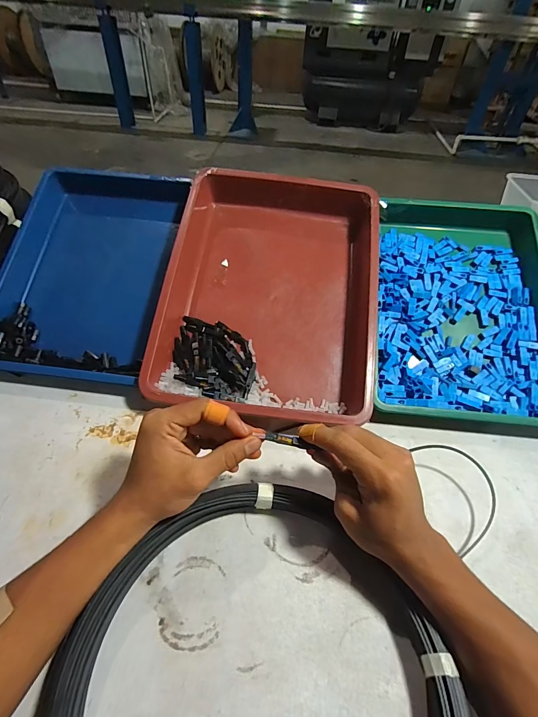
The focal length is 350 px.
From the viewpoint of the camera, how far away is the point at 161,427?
0.279 metres

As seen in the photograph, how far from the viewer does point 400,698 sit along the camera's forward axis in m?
0.259

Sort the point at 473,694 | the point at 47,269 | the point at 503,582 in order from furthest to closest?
the point at 47,269 → the point at 503,582 → the point at 473,694

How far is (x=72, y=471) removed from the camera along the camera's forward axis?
1.199 ft

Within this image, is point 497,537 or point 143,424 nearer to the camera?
point 143,424

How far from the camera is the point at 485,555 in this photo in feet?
1.080

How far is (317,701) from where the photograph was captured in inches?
10.06

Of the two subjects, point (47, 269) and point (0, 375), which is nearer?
point (0, 375)

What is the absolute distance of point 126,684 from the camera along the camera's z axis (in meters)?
0.256

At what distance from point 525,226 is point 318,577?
535 mm

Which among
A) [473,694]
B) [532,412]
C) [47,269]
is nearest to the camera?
[473,694]

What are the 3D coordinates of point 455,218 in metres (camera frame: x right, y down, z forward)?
(0.303, -0.227, 0.566)

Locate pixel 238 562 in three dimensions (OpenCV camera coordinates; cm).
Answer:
(-2.8, 18.4, 31.6)

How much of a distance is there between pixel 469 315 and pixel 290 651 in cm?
44.1

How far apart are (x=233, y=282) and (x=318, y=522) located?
32.7cm

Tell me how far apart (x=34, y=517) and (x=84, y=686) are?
0.152 meters

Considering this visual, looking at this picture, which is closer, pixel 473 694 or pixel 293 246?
pixel 473 694

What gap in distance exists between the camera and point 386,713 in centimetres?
25.3

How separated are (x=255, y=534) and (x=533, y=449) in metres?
0.336

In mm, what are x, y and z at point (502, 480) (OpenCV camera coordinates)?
(255, 133, 382)

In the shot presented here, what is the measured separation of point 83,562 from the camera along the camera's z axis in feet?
0.832

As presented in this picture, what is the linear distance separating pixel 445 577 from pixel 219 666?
0.603 feet

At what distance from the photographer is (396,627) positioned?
11.40 inches
